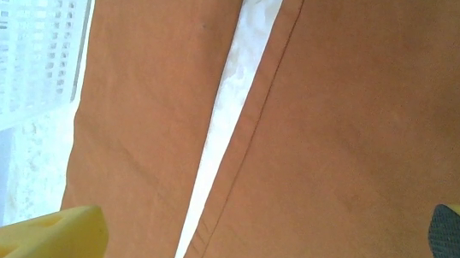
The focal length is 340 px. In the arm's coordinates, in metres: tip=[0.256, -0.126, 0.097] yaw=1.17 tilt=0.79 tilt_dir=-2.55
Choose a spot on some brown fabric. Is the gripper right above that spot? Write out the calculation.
Brown fabric: at (394, 102)
Where the gripper would land: (384, 163)
Offset right in the picture ≈ 0.004 m
Offset up in the picture ≈ 0.029 m
Picture right, in the arm's axes = (cos(yaw), sin(yaw)) = (cos(1.17), sin(1.17)) = (0.390, 0.921)
Picture up, in the arm's axes = (-sin(yaw), cos(yaw)) = (-0.921, 0.390)
Move = offset right * picture right + offset up * picture up = 0.004 * (0.390, 0.921) + 0.029 * (-0.921, 0.390) = (-0.025, 0.015) m
New position = tip + move = (0.256, -0.126) + (-0.025, 0.015) = (0.231, -0.111) m
Distance to move = sqrt((-0.025)^2 + 0.015^2) = 0.029 m
Lined up (within 0.02 m)? 0.029 >= 0.02, so no
